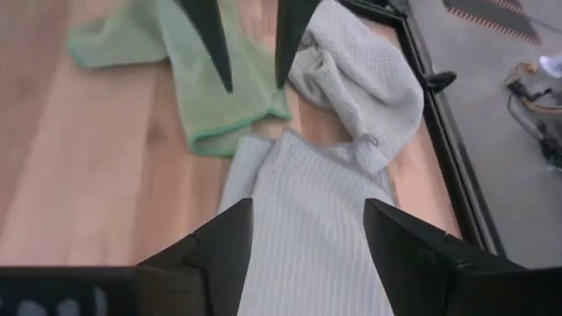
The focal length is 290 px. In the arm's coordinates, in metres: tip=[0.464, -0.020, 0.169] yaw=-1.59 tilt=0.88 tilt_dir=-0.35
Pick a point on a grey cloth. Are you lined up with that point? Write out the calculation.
Grey cloth: pixel (307, 237)
Going straight down, the gripper lands at: (221, 260)
Gap right in the picture ~ 0.089 m
Gap up in the picture ~ 0.027 m
Picture right, in the arm's axes = (cos(yaw), sin(yaw)) = (cos(-1.59), sin(-1.59)) = (-0.019, -1.000)
Picture up, in the arm's axes = (-sin(yaw), cos(yaw)) = (1.000, -0.019)
Move = gap right * picture right + gap up * picture up = 0.089 * (-0.019, -1.000) + 0.027 * (1.000, -0.019) = (0.025, -0.090) m
Target = tip + move = (0.464, -0.020) + (0.025, -0.090) = (0.489, -0.110) m
Length of the move = sqrt(0.025**2 + (-0.090)**2) = 0.093 m
Lined up (within 0.02 m)? 0.093 >= 0.02, so no
